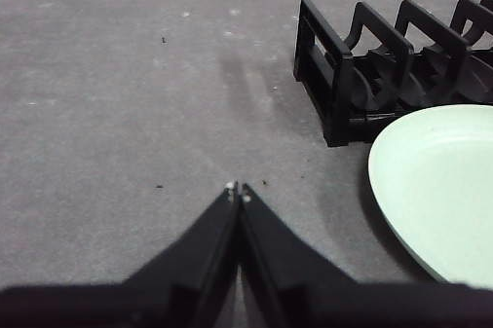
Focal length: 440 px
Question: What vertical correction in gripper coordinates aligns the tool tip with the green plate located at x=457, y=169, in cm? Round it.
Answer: down: 8 centimeters

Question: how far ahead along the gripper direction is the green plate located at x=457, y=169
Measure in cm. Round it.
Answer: approximately 17 centimeters

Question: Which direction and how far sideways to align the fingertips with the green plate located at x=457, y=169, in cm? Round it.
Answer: right: 16 centimeters

